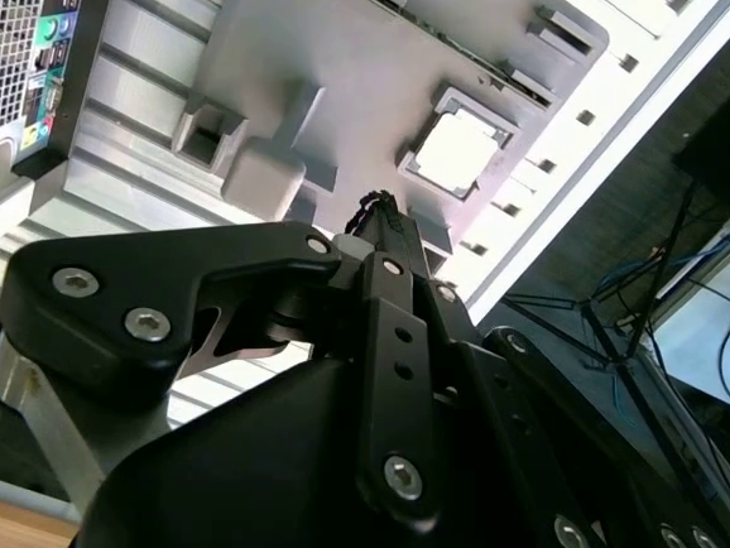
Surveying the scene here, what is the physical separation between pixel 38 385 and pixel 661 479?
11.2cm

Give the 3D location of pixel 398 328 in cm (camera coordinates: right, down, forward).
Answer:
(0.7, 1.1, 9.9)

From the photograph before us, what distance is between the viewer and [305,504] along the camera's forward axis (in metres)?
0.064

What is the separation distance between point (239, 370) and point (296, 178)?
0.991 ft

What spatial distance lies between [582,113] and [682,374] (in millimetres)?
1349

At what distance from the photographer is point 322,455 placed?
72 mm

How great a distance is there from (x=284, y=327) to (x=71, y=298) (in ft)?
0.160

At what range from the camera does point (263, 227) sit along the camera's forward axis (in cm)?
11.3

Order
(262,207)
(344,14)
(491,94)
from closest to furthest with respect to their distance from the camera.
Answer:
1. (262,207)
2. (344,14)
3. (491,94)

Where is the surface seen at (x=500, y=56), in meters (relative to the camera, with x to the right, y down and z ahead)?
(0.084, -0.136, 0.309)

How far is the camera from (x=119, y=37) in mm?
311

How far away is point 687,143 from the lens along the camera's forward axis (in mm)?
1186

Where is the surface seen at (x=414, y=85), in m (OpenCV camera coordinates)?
(0.032, -0.122, 0.320)

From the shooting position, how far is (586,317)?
1.262 metres

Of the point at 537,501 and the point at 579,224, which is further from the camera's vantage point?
the point at 579,224

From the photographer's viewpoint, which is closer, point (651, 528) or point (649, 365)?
point (651, 528)

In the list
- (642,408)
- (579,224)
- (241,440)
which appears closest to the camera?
(241,440)

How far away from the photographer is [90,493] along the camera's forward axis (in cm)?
6.6

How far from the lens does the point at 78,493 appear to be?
6.9cm

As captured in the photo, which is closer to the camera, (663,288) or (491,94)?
(491,94)

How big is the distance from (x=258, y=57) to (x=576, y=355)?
1.454 meters

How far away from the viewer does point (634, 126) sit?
0.338m

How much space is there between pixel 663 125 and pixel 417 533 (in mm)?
1351
